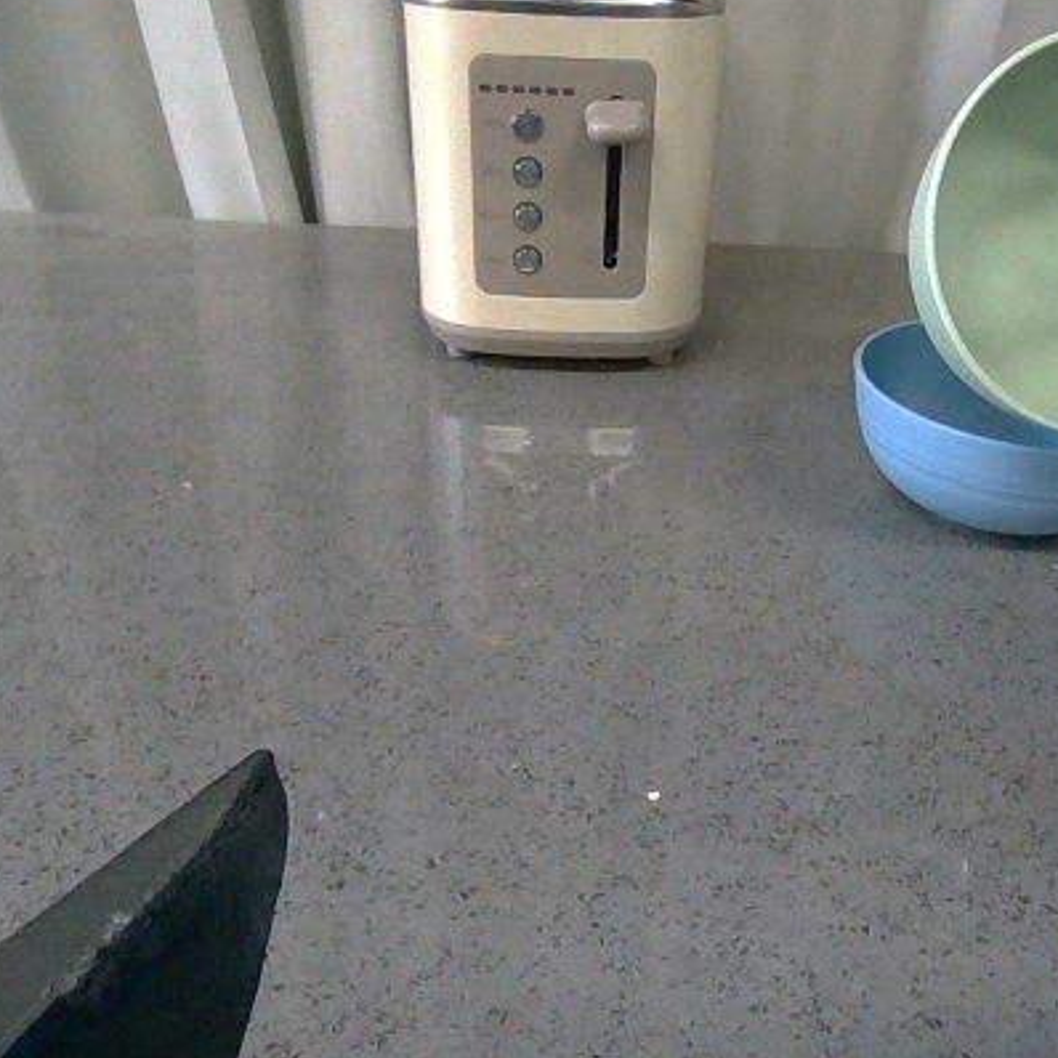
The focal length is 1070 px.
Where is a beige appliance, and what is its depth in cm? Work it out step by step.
Position in the image: (562, 73)
Opposite edges: (412, 148), (710, 160)
Size in the image = √((710 − 412)² + (160 − 148)²) = 298 px
True size ≈ 14.3 cm
Distance = focal length × true size / size in the image = 1070 × 14.3 / 298 = 51.3 cm
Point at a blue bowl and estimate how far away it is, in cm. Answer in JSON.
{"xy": [971, 461], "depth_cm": 39.1}
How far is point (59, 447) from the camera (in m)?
0.473
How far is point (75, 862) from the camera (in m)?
0.278
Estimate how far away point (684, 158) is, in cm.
50.1
